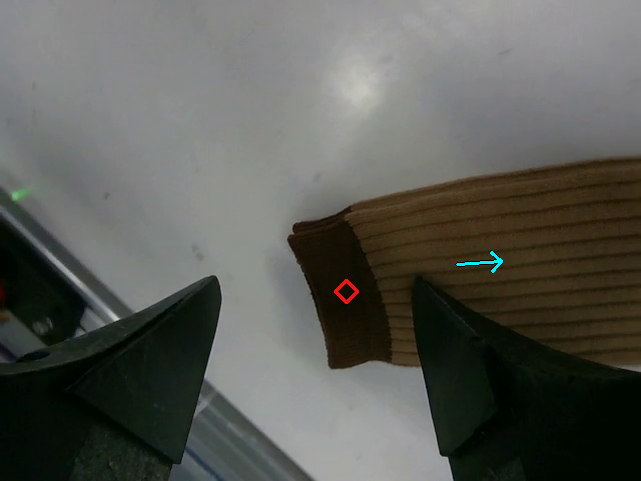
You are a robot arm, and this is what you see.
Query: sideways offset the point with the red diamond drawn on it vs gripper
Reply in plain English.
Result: 0.5 inches right or so.
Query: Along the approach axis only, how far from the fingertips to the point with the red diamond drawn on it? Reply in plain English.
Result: Still 0.4 inches.
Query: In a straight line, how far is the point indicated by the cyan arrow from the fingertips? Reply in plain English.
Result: The point indicated by the cyan arrow is 2.6 inches away.
